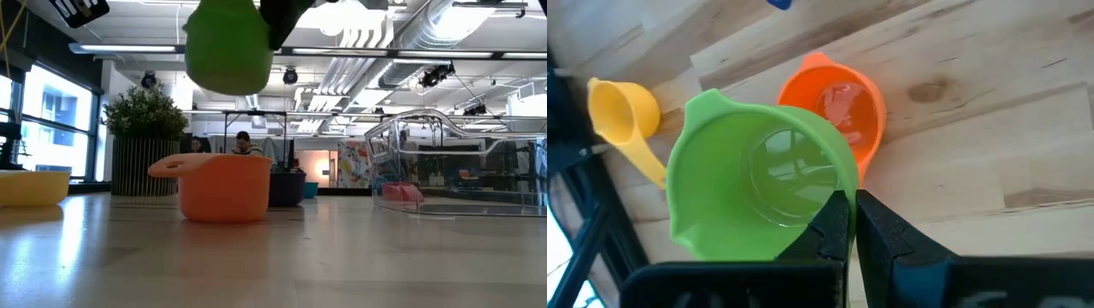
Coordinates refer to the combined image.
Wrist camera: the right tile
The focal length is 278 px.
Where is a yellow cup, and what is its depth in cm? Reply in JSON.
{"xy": [624, 116], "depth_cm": 32.6}
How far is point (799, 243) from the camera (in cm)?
6.5
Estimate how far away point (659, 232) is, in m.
0.40
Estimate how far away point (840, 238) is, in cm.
6.7
